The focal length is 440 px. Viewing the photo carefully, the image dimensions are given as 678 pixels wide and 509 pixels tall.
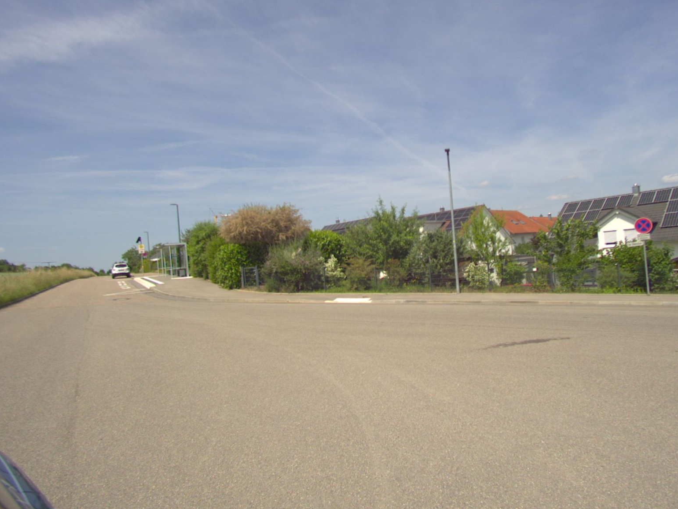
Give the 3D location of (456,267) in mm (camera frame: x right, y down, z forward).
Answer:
(5004, 524, 18469)

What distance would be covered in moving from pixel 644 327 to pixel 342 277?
14.2 metres

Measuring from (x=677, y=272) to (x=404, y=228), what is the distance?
12.7m

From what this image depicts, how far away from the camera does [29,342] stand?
9.31 meters

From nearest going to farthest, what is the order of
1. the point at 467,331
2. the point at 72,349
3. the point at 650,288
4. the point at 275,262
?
the point at 72,349
the point at 467,331
the point at 650,288
the point at 275,262

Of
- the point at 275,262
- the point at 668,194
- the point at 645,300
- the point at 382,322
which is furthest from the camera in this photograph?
the point at 668,194

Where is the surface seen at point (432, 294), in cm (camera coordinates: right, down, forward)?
(404, 168, 1887)

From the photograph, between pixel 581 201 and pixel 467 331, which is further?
pixel 581 201

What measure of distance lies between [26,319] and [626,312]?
18.5m

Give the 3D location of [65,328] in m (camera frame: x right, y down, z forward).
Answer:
(-7.11, 1.87, 11.77)

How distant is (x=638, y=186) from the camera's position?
35.1 metres

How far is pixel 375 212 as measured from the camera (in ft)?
77.9

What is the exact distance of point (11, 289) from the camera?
21.2 meters

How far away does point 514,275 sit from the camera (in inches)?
766

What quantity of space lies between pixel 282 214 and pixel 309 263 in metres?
3.91

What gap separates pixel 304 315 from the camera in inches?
525

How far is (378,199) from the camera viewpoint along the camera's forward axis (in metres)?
24.5

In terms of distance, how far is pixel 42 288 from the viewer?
3134 cm

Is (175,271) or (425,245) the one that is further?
(175,271)

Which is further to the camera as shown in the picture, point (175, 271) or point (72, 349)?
point (175, 271)

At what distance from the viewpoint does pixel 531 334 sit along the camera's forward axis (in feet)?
29.5

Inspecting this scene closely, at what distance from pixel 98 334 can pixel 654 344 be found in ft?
37.8

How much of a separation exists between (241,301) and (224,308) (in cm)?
292
